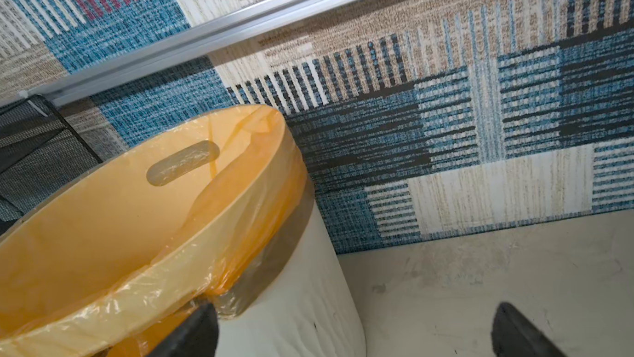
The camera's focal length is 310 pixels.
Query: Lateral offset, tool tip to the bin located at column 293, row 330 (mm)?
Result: left: 50 millimetres
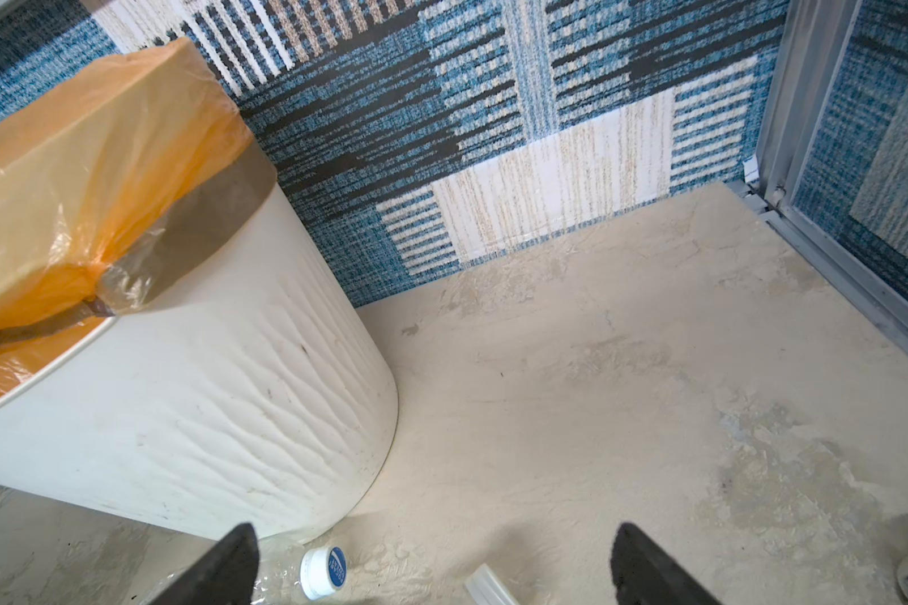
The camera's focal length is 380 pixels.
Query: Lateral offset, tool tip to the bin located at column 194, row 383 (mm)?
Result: left: 126 millimetres
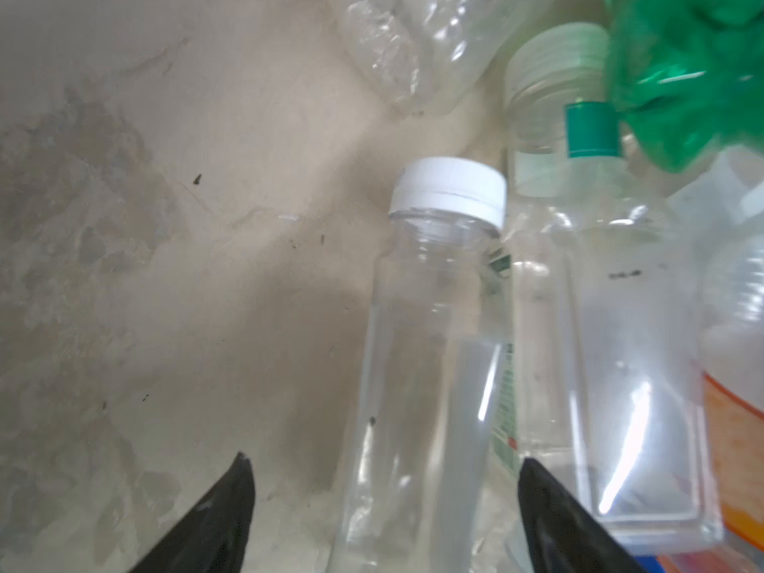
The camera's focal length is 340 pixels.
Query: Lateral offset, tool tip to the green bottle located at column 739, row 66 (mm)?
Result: right: 89 millimetres
